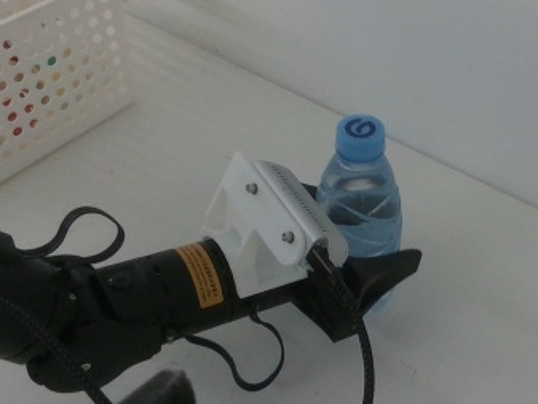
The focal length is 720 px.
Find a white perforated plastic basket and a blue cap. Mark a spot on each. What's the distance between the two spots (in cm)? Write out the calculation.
White perforated plastic basket: at (2, 72), depth: about 55.5 cm
Blue cap: at (359, 146), depth: about 43.2 cm
Offset across the image: about 28.4 cm
Depth offset = 55.5 - 43.2 = 12.3 cm
Total distance = sqrt(offset across the image^2 + depth offset^2) = sqrt(28.4^2 + 12.3^2) = 30.9 cm
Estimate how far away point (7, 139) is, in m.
0.596
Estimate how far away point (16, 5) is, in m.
0.741
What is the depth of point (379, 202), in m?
0.457
